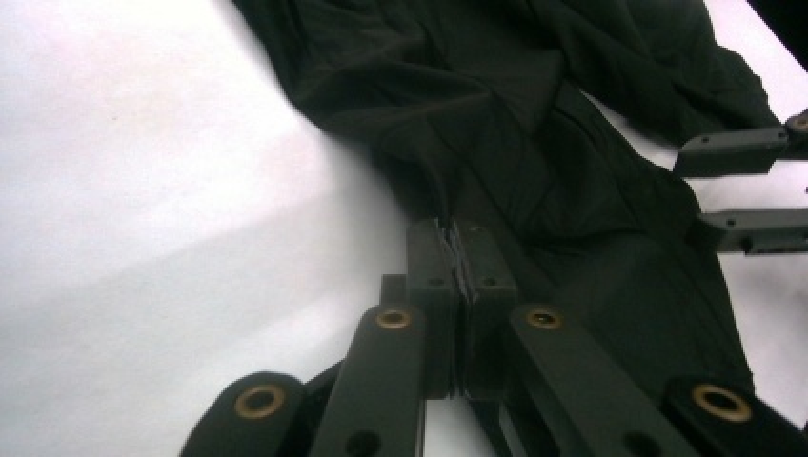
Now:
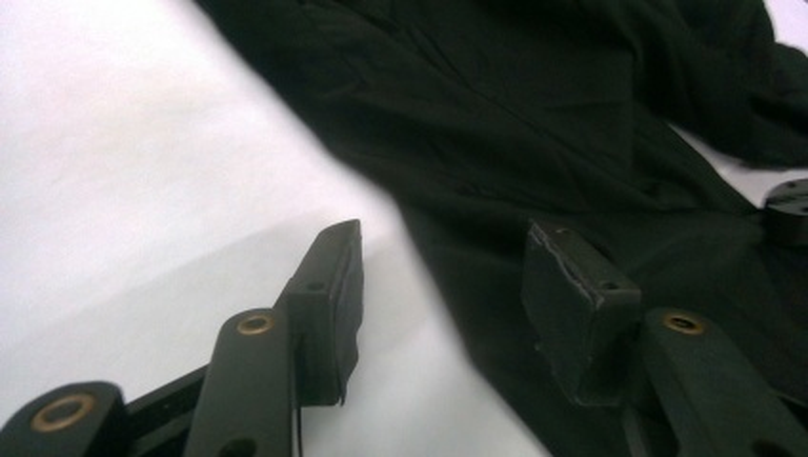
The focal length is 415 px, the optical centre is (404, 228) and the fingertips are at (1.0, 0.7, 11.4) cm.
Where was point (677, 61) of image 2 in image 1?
[615, 62]
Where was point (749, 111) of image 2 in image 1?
[683, 103]
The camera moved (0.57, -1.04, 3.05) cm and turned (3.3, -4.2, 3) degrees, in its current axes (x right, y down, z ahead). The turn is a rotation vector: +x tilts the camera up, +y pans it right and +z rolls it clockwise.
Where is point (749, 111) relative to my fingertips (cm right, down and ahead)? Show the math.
Same point in image 1: (683, 103)
Lens distortion: small
With the camera's turn undone = (683, 103) rotated by (-3.3, 4.2, -3) degrees = (717, 107)
Parallax in x = 717 − 749 = -32 px
Pixels from centre = 717 − 404 = 313 px
Depth = (focal length × move right − pixels from centre × move ahead) / parallax = (415 × 0.57 − 313 × 3.05) / (-32) = (236.55 − 954.65) / (-32) = -718.1 / (-32) = 22.4 cm
Right of the camera ≈ 18.9 cm
Down from the camera ≈ -6.4 cm
Offset = (right, down, depth) − fingertips = (18.9, -6.4, 22.4) − (1.0, 0.7, 11.4) = (17.9, -7.1, 11.0) cm
If I closed now, would that point be between the fingertips? no
